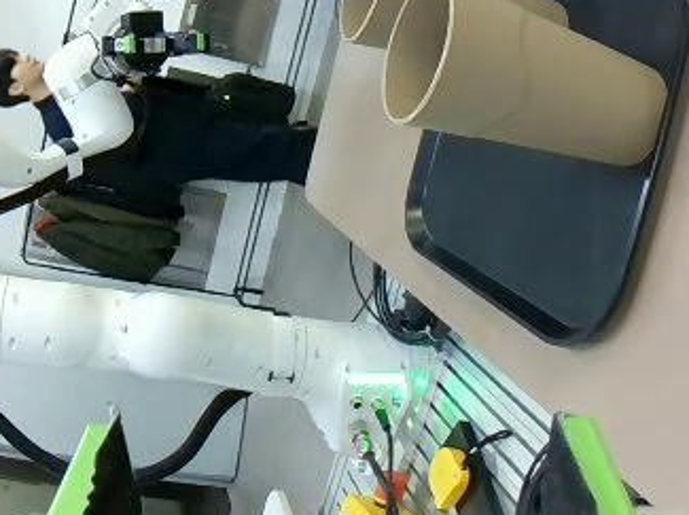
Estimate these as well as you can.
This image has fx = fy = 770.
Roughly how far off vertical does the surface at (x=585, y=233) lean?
89°
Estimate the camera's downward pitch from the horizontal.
20°
